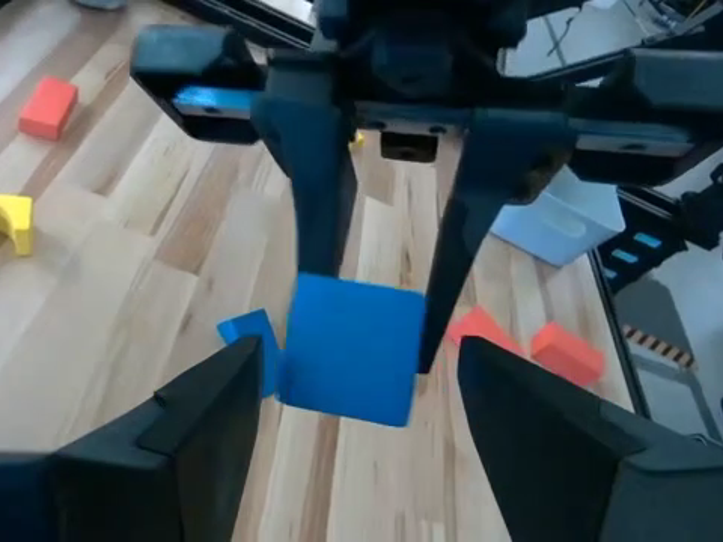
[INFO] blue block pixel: (353,347)
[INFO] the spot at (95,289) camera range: 336 mm
